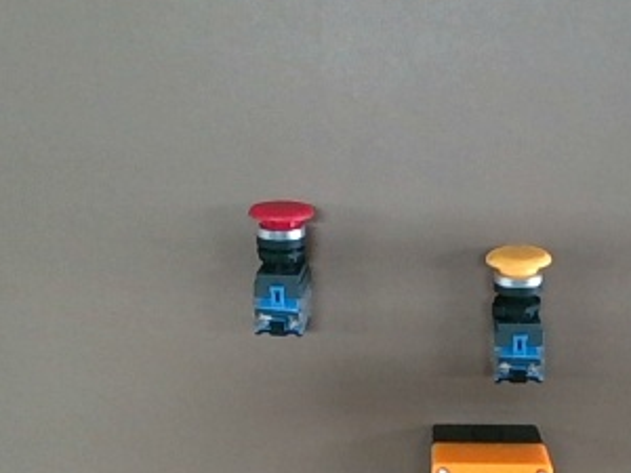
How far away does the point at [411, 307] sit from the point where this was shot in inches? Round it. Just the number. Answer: 20
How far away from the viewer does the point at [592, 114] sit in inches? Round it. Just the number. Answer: 19
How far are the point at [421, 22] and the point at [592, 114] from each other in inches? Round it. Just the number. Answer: 5
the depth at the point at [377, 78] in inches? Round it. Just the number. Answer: 20
